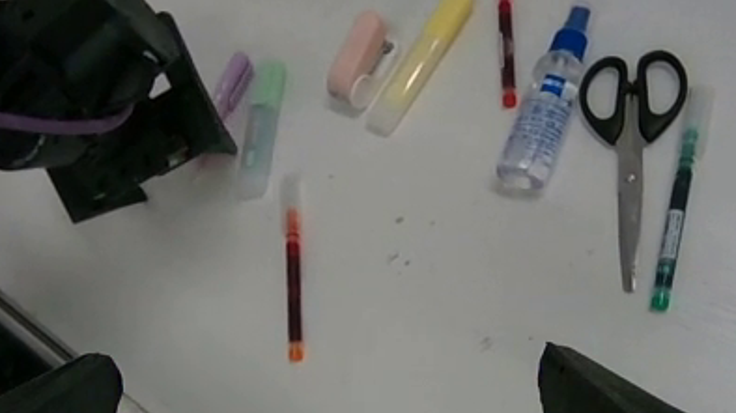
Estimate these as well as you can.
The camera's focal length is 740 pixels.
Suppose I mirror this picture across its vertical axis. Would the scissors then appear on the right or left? Left
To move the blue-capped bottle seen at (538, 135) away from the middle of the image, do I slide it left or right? Right
